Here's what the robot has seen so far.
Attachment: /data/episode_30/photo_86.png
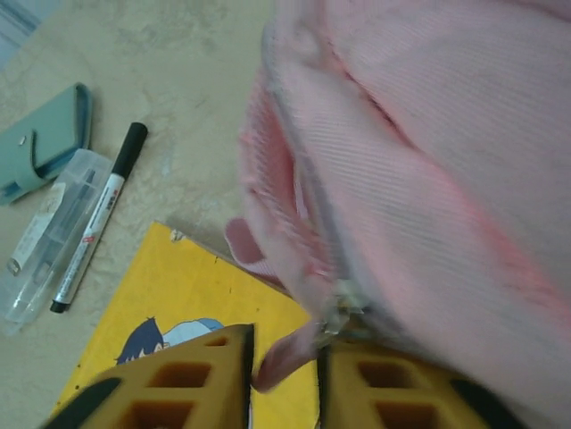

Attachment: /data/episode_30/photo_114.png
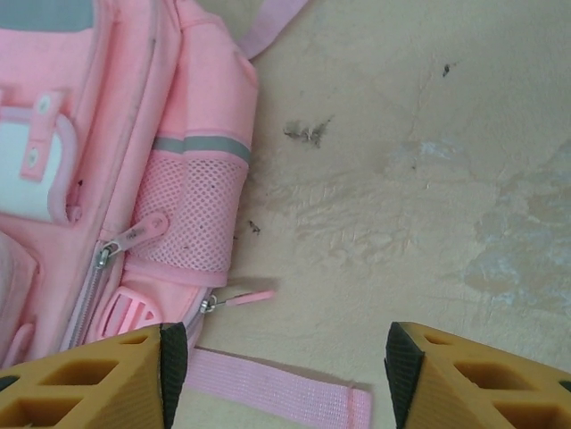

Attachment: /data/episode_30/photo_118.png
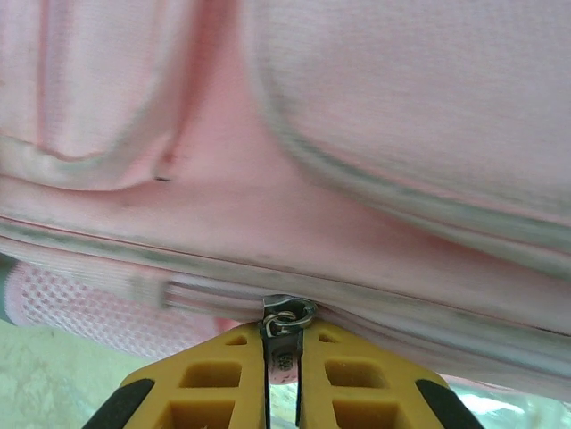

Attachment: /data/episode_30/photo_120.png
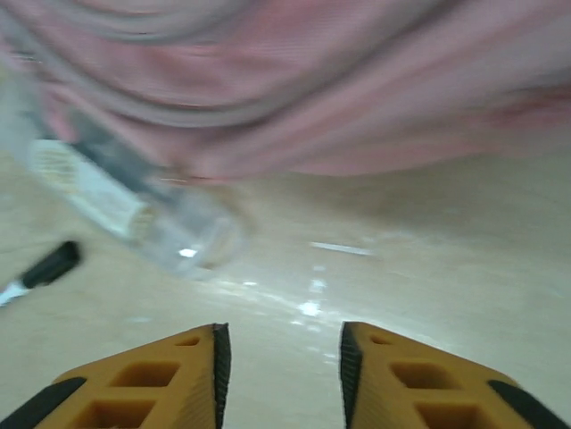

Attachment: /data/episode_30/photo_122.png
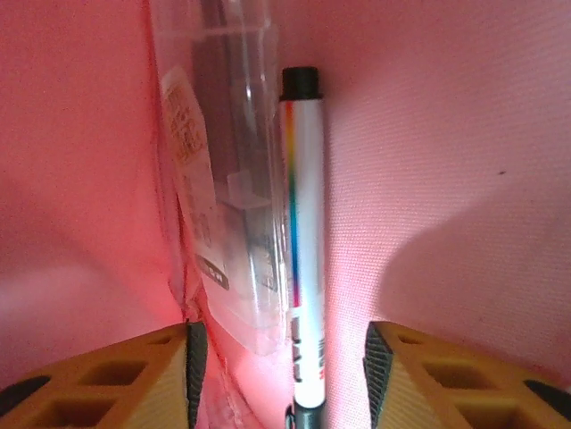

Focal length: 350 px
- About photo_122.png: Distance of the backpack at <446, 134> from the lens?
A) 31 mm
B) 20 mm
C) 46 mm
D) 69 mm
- D)
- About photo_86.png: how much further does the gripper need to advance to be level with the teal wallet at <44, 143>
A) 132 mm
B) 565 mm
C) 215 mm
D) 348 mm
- C)
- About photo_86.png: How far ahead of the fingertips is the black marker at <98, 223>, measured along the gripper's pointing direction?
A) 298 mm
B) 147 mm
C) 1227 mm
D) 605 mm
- B)
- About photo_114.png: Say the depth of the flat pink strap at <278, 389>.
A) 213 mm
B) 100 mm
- A)
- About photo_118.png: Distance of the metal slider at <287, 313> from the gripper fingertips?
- 12 mm
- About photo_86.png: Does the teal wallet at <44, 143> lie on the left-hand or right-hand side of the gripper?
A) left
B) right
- A)
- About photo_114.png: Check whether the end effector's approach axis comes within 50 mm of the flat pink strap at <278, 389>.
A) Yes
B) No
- B)
